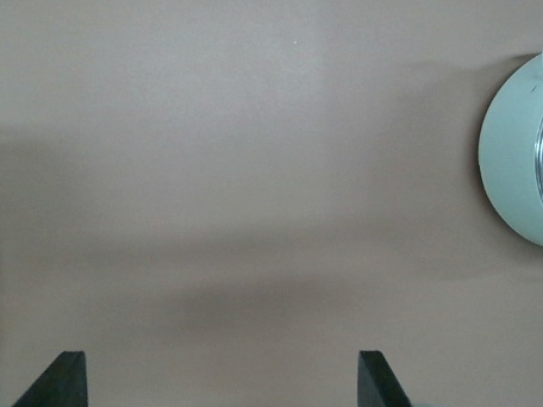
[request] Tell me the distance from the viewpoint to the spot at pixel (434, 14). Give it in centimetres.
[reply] 54.9 cm
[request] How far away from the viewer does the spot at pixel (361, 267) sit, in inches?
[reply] 23.2 in
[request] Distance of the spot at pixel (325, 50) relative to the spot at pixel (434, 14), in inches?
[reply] 5.4 in
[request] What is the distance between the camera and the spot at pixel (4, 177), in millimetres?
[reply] 548 mm
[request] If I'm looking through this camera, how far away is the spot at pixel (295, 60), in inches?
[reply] 21.6 in
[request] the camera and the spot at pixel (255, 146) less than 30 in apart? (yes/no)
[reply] yes
